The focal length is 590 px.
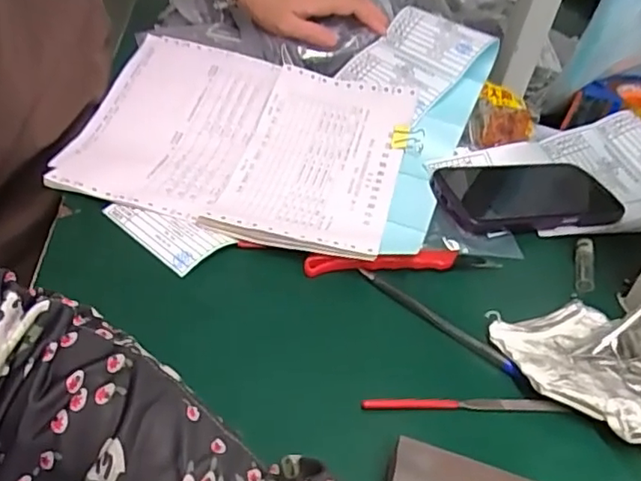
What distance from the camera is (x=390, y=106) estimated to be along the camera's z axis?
0.61 meters

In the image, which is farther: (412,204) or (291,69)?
(291,69)

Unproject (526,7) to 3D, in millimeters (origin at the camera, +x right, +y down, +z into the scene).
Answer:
(209, -239, 628)

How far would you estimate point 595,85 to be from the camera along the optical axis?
0.72 m

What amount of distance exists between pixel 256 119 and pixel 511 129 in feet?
0.89

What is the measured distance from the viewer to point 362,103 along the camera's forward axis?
0.62 metres

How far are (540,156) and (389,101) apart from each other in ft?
0.55

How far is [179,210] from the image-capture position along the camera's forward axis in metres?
0.48

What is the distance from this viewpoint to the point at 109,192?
0.48 meters

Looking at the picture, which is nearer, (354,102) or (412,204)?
(412,204)

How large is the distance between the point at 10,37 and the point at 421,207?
1.194 feet

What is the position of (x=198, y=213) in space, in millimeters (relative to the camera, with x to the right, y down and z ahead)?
(-100, -22, 474)

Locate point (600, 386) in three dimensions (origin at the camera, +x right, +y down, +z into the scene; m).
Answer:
(0.171, 0.089, 0.390)

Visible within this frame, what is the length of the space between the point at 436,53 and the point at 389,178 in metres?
0.17

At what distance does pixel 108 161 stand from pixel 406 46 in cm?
34.9

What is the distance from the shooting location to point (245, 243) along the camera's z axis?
18.06 inches

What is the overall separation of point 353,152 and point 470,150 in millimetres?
125

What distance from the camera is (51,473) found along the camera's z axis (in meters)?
0.22

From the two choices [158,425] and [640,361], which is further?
[640,361]

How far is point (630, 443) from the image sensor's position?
0.37m

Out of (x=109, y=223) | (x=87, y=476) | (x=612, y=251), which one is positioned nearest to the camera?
(x=87, y=476)

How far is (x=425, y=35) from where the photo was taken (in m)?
0.66

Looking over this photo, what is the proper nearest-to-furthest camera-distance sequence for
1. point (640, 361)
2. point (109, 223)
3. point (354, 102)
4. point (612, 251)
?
point (640, 361) → point (109, 223) → point (612, 251) → point (354, 102)
